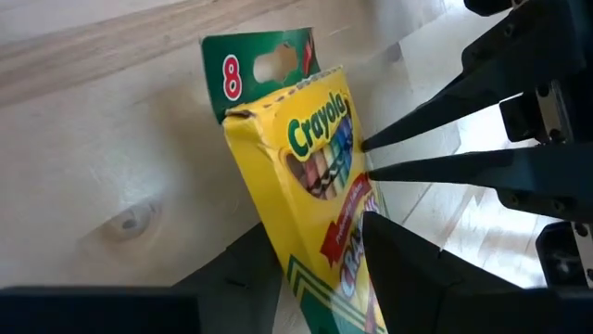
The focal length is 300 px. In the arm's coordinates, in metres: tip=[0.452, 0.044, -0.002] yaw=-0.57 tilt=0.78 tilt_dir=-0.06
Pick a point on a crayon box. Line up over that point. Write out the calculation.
Crayon box: at (306, 186)
Where the gripper would land: (326, 222)
Offset right in the picture: about -0.023 m
Offset up in the picture: about 0.015 m
Picture right, in the arm's axes = (cos(yaw), sin(yaw)) = (cos(-0.57), sin(-0.57)) = (0.842, -0.540)
Picture up, in the arm's axes = (-sin(yaw), cos(yaw)) = (0.540, 0.842)
Move = offset right * picture right + offset up * picture up = -0.023 * (0.842, -0.540) + 0.015 * (0.540, 0.842) = (-0.011, 0.025) m
Goal = tip + move = (0.452, 0.044) + (-0.011, 0.025) = (0.441, 0.069) m
Length of the move = sqrt((-0.011)^2 + 0.025^2) = 0.027 m
Already lined up (within 0.02 m)? 0.027 >= 0.02, so no
